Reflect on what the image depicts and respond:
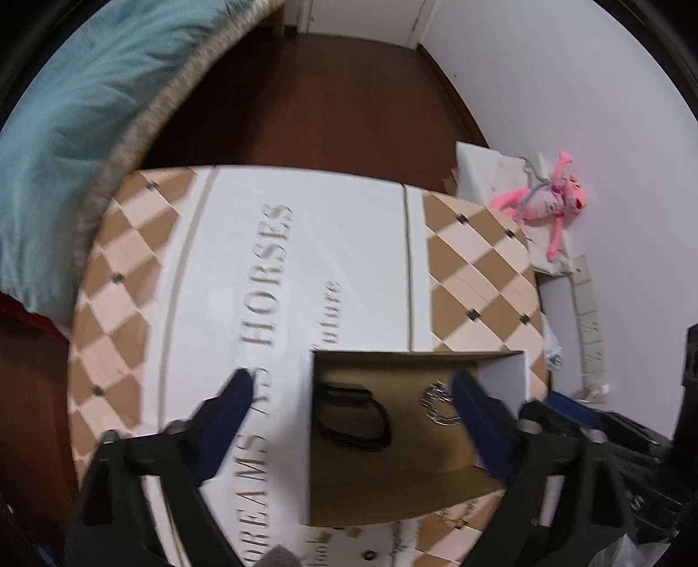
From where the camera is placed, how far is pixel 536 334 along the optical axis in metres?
0.276

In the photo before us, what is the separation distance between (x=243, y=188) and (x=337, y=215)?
0.109 metres

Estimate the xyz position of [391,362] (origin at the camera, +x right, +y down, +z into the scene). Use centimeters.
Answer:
(3.6, 5.6, 22.2)

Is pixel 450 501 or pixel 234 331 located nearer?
pixel 450 501

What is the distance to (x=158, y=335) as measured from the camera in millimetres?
200

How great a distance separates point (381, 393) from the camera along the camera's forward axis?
0.223 meters

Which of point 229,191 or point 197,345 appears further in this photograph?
point 229,191

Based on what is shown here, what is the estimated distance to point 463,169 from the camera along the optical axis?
71.4 centimetres

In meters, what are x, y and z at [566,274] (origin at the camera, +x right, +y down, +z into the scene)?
(0.680, -0.071, 0.636)

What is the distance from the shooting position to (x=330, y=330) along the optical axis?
0.234 m

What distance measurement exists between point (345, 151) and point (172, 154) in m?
0.678

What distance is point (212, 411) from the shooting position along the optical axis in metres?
0.079

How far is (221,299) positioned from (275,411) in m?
0.109

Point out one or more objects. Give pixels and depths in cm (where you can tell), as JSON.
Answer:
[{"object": "open cardboard box", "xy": [506, 373], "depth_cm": 20.1}, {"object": "black watch", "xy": [351, 417], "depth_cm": 21.3}, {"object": "silver chain", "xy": [436, 404]}]

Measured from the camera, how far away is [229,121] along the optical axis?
0.843 meters

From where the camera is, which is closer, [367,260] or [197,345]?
[197,345]

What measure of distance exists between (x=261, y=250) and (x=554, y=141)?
97.4cm

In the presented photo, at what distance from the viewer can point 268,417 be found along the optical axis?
202mm
